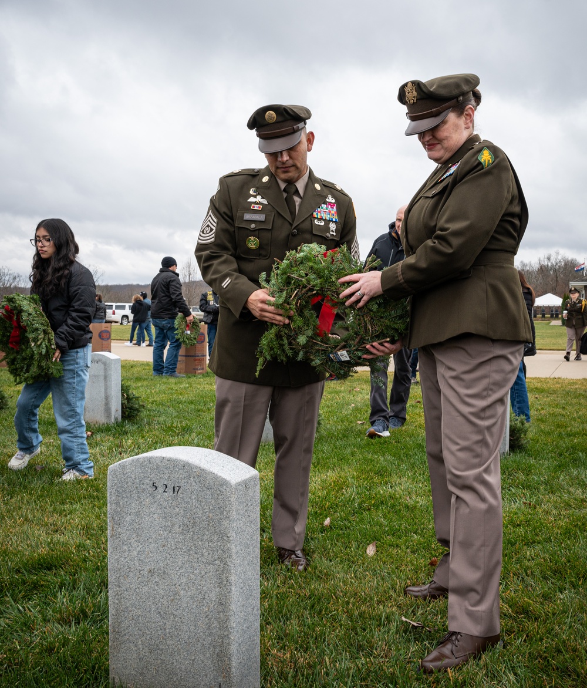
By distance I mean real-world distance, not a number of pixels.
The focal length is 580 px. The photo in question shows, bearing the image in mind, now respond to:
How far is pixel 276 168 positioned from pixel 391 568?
253 cm

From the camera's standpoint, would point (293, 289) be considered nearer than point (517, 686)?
No

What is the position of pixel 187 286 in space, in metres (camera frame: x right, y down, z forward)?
(-12.61, -6.81, 69.25)

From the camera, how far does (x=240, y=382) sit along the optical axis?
3.51 metres

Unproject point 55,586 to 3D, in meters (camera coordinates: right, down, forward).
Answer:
(-1.36, 1.39, 3.33)

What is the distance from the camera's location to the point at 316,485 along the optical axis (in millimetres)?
5059

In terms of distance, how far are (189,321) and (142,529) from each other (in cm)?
981

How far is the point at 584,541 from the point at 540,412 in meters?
5.06

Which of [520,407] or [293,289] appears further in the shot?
[520,407]

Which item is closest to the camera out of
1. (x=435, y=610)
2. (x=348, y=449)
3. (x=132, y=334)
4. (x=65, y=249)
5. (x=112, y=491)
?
(x=112, y=491)

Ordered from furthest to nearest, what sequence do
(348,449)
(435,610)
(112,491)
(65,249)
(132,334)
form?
1. (132,334)
2. (348,449)
3. (65,249)
4. (435,610)
5. (112,491)

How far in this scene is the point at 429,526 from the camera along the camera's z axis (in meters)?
4.17

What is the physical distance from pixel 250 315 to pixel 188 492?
139cm

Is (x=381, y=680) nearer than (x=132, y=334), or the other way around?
(x=381, y=680)

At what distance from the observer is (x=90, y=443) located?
6602mm

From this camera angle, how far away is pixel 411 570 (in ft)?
11.6

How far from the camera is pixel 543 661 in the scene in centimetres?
261

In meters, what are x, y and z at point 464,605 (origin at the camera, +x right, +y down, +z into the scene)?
(0.76, 1.16, 2.58)

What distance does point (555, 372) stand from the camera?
536 inches

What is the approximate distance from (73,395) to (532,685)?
14.1ft

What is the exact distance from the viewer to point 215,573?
219cm

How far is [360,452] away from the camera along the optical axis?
6.16m

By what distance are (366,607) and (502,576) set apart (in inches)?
36.1
